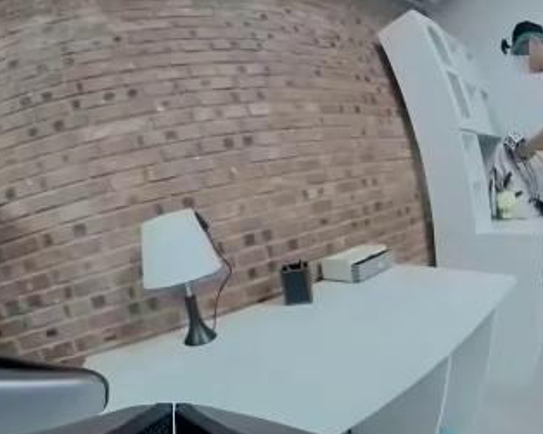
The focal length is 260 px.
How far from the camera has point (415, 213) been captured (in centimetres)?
148.3

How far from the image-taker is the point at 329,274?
1027 millimetres

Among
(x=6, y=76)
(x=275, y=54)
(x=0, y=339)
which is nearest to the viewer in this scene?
(x=0, y=339)

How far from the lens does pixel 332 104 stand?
1225 mm

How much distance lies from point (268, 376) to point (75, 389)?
0.46 metres

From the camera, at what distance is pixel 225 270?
2.843ft

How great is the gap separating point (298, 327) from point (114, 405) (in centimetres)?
48.4

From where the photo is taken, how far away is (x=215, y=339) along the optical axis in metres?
0.65

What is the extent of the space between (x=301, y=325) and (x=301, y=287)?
0.520 feet

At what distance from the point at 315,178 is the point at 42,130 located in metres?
1.00

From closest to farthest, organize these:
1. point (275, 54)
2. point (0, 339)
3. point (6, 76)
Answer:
point (0, 339), point (6, 76), point (275, 54)

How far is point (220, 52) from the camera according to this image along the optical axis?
96.3cm

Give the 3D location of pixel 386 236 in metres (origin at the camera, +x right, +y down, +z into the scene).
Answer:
(0.563, 0.078, 1.322)

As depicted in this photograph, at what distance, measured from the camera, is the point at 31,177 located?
0.57 m

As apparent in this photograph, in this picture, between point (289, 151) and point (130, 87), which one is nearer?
point (130, 87)

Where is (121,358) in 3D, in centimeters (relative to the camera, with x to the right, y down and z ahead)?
(-40.0, 39.2, 57.2)

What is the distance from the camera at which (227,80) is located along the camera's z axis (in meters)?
0.96

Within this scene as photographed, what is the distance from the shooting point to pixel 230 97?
0.96 m

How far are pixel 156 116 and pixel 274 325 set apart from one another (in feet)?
2.46

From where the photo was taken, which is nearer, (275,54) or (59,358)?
(59,358)

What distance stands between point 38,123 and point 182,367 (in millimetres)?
843

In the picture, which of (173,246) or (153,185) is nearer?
(173,246)

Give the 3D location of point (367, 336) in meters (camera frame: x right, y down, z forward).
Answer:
(0.227, 0.253, 0.564)
